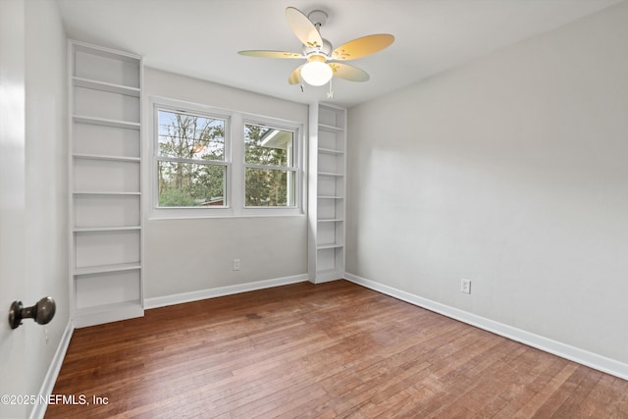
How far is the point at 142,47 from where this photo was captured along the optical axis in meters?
2.66

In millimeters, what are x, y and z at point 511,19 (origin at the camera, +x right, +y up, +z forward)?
(1469, 1415, 2186)

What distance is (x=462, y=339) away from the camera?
99.7 inches

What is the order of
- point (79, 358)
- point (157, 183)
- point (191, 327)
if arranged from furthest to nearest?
point (157, 183) > point (191, 327) > point (79, 358)

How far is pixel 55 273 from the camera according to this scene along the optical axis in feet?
6.76

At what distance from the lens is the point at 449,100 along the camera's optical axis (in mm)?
3029

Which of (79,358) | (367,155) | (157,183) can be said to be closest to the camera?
(79,358)

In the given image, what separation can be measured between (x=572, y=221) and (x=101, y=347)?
374 centimetres

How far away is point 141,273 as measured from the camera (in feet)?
9.47

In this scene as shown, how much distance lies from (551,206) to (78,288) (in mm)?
4153

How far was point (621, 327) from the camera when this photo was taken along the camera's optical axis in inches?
79.1

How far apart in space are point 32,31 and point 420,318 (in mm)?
3558

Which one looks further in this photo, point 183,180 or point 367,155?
point 367,155

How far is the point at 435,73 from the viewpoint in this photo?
3104 millimetres

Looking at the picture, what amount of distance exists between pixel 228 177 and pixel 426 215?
7.87 feet

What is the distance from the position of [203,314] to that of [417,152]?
289 centimetres

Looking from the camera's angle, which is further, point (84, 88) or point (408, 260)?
point (408, 260)

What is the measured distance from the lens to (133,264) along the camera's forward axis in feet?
9.46

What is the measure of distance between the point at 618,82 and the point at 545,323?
183 centimetres

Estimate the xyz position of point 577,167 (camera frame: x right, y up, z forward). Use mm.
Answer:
(1970, 316, 2199)

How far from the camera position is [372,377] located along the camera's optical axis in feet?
6.42

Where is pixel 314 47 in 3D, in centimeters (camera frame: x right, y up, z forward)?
(0, 110, 201)
